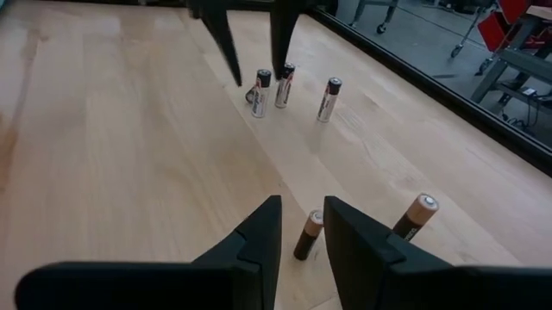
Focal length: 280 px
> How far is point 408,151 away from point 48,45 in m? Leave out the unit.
0.422
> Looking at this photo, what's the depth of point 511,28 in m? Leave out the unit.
2.457
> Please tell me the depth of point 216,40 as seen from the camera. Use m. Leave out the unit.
0.244
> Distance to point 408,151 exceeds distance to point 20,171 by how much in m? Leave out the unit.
0.101
